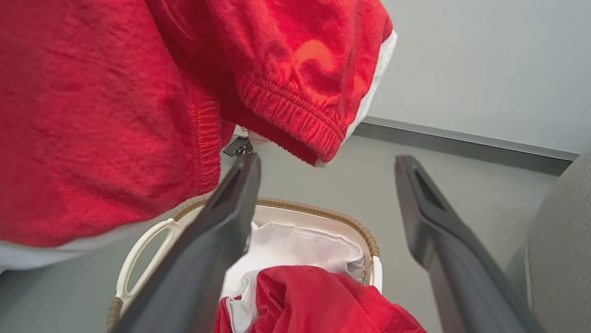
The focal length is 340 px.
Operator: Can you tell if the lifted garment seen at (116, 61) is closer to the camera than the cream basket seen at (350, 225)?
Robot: yes
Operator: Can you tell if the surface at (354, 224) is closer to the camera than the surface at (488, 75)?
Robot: yes
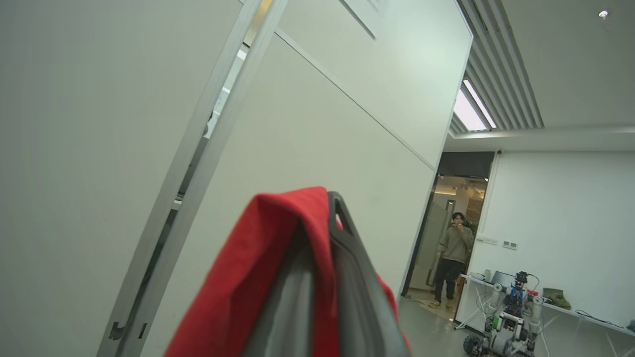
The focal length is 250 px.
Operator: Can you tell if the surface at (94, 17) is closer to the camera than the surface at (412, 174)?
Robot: yes
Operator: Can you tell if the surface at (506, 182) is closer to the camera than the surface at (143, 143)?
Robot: no
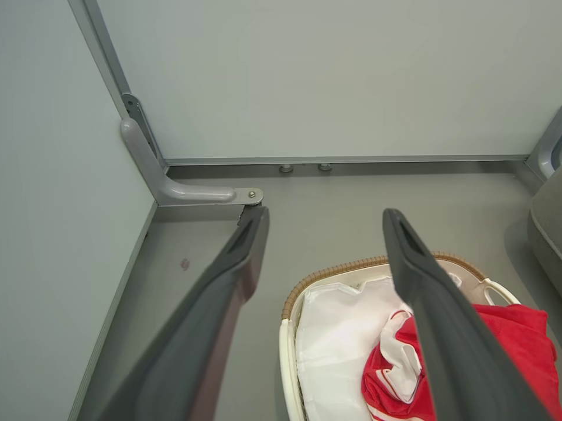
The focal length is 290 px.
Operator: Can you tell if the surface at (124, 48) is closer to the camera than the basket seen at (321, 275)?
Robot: no
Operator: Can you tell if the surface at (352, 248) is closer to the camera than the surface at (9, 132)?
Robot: no
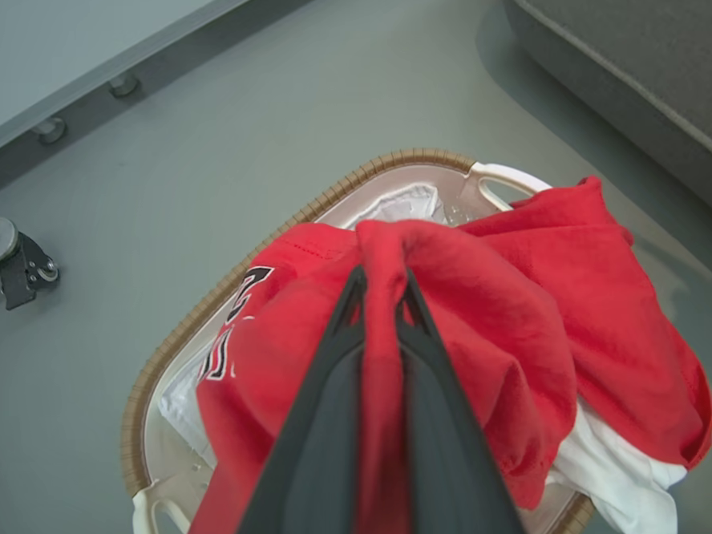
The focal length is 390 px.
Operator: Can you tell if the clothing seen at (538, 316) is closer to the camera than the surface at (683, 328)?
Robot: yes
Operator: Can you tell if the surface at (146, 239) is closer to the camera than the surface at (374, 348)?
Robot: no
